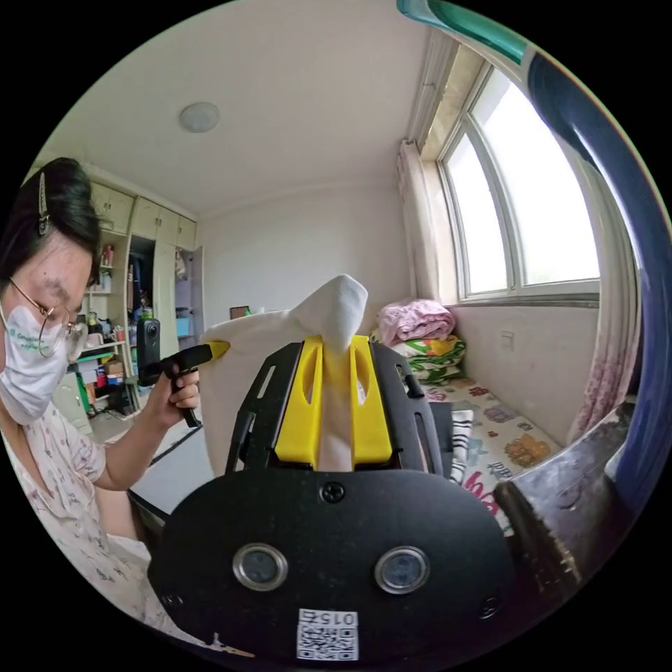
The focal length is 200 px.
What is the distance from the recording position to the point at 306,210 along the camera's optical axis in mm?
2864

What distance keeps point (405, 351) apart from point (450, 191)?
6.524 feet

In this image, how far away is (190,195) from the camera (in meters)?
2.323

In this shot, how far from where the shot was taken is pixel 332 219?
2.844 m

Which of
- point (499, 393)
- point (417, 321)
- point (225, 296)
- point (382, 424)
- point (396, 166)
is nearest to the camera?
point (382, 424)

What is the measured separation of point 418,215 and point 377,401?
274.7 centimetres

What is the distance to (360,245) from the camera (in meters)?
2.842

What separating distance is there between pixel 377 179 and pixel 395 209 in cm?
66.8

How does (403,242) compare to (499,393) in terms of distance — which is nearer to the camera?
(499,393)

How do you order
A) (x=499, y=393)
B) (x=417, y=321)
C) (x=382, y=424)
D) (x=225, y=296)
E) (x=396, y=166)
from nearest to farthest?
(x=382, y=424), (x=499, y=393), (x=417, y=321), (x=396, y=166), (x=225, y=296)

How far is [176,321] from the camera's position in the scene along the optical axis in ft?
9.054

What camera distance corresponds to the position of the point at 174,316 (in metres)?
2.733

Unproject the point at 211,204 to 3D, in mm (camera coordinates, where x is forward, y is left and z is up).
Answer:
(2805, 2332, 2494)

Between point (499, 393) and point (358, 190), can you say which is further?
point (358, 190)

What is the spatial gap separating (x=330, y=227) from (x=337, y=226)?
3.97 inches

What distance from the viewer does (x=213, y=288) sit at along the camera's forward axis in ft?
10.361

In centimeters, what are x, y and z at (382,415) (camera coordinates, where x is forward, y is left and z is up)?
(7.0, -1.8, -3.0)

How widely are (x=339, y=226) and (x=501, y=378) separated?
289.9 cm

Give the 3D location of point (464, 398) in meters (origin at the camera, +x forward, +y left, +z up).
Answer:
(1.225, -0.941, -0.454)

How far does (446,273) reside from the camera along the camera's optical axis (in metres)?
1.953

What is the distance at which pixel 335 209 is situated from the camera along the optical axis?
282.0cm

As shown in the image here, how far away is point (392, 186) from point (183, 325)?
4485mm

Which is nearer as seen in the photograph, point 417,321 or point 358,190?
point 417,321
